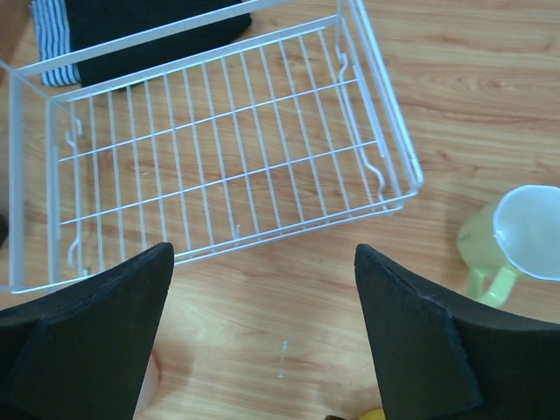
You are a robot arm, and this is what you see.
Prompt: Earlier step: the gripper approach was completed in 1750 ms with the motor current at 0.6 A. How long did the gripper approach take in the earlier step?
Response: The gripper approach took 1750 ms.

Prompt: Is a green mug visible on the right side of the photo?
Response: Yes, it is.

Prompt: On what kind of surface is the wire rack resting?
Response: The wire rack is resting on a brown surface with a wood-grain appearance.

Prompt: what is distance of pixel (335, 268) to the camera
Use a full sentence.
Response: Seen from the camera, pixel (335, 268) lies at a depth of 40.6 cm.

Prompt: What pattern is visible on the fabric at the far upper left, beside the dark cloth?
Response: The fabric has a pattern of blue and white stripes.

